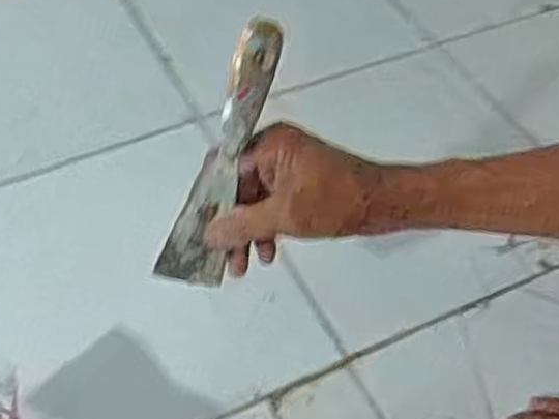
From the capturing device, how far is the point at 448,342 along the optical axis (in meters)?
0.660

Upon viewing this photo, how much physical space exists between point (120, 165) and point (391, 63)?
1.127 feet

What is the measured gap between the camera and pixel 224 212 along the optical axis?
481mm

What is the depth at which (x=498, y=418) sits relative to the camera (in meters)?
0.619

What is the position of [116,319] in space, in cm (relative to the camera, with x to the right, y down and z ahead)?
(-14.4, 9.4, 65.6)

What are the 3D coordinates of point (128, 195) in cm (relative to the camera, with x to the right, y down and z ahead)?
(-14.6, -1.5, 71.1)

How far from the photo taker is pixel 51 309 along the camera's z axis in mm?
651

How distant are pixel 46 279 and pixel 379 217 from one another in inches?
13.01

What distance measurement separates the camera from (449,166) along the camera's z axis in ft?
1.574

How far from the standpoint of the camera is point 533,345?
0.661m

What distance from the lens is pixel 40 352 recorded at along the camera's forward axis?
63.1 centimetres

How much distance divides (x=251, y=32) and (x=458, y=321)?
0.348 meters

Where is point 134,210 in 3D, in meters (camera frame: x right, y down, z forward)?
(-0.138, 0.000, 0.702)

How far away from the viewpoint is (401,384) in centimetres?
63.2

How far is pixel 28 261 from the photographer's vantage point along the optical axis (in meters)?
0.672

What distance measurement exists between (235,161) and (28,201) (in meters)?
0.312

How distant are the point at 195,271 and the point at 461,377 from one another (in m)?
0.268
